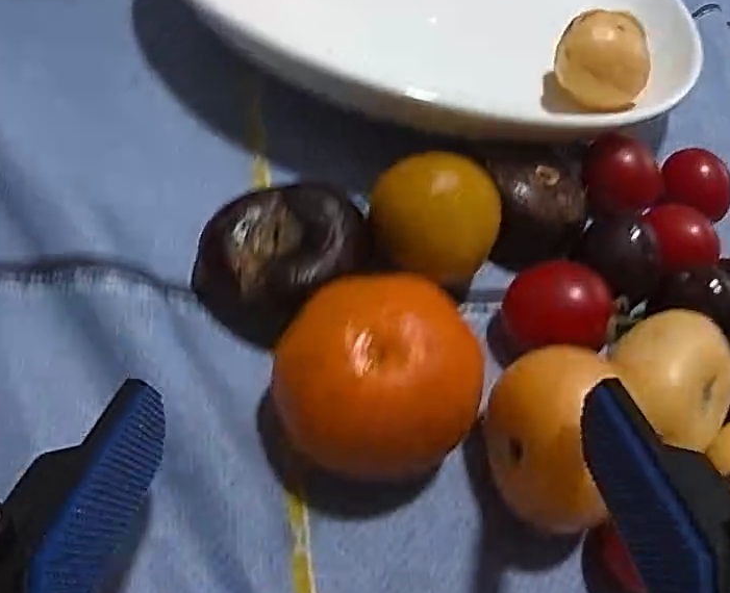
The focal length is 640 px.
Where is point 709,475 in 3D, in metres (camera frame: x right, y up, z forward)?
(0.051, -0.028, 0.083)

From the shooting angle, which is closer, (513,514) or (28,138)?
(513,514)

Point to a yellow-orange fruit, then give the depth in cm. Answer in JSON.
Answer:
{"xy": [435, 217], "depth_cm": 16.7}

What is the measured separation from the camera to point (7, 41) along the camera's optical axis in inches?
8.45

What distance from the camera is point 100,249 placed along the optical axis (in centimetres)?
16.6

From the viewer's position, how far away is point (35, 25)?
223 millimetres

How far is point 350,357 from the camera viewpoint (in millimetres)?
129

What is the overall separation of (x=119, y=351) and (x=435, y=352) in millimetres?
79

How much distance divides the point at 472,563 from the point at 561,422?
43 mm

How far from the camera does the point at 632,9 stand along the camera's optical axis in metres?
0.286

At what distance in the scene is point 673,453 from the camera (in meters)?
0.089

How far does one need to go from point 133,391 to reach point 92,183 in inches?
3.75

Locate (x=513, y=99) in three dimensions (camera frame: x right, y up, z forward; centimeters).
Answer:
(5.8, 7.6, 23.7)

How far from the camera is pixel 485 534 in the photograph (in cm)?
14.9

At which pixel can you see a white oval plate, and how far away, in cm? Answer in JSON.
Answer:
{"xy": [412, 59], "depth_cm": 23.8}

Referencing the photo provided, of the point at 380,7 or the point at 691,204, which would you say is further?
the point at 380,7

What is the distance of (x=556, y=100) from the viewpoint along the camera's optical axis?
24.1cm

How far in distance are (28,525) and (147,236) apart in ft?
0.372

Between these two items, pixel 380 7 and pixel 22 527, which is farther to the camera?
pixel 380 7
